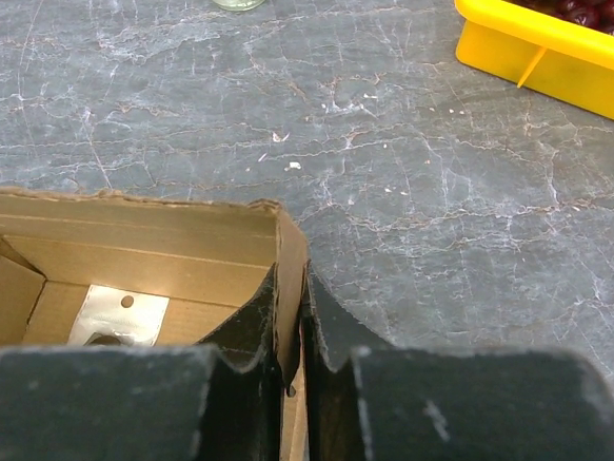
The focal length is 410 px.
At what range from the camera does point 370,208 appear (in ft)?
0.88

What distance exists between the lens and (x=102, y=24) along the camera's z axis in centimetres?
32.7

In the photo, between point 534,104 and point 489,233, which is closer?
point 489,233

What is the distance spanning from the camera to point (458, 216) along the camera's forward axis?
0.868ft

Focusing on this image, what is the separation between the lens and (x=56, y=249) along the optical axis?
8.89 inches

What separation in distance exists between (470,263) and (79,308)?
241 mm

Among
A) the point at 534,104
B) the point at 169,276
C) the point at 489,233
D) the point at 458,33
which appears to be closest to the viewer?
the point at 169,276

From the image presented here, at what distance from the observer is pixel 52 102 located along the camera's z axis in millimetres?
304

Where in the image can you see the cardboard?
(290, 255)

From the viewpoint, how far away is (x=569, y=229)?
0.26 metres

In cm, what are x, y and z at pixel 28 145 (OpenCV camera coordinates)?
(-20.3, -6.2, 29.2)

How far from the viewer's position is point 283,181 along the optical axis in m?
0.28

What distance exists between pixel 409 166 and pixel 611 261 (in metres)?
0.14

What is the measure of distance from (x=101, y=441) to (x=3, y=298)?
0.26 meters

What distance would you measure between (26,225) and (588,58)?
317 mm

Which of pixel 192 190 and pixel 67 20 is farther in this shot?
pixel 67 20

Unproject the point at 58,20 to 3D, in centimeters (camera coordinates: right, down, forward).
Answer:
(-20.6, -17.3, 33.0)

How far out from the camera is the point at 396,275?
0.25 meters
